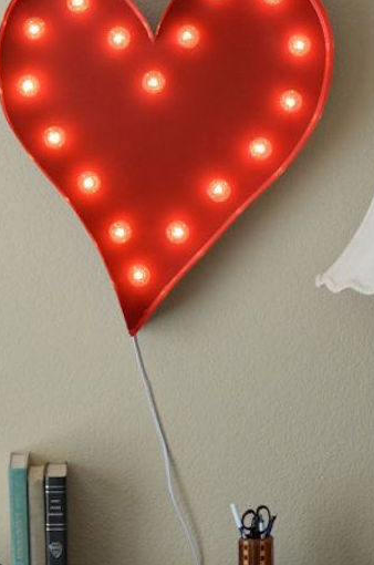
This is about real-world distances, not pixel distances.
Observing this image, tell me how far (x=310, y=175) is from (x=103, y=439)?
62 centimetres

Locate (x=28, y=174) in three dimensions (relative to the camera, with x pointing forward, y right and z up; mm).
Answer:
(2396, -290, 197)

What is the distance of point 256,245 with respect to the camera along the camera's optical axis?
8.01 feet

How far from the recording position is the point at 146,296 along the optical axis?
238 cm

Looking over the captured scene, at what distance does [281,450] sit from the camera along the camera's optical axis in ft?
8.09

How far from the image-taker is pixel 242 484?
2465 millimetres

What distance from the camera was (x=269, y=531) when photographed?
2.32m

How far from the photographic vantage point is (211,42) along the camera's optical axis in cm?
237

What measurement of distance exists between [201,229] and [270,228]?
145mm

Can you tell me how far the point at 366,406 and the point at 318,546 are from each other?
0.28m

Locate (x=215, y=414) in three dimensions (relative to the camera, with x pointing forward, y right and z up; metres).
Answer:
(2.45, 0.05, -0.25)

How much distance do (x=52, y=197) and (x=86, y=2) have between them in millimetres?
355

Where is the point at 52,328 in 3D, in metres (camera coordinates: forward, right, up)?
(2.42, -0.25, -0.08)

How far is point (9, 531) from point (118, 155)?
0.72 m

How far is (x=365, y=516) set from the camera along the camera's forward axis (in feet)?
8.15

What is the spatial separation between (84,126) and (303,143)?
1.29 feet

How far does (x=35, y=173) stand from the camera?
94.4 inches

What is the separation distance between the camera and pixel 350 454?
2.48 meters
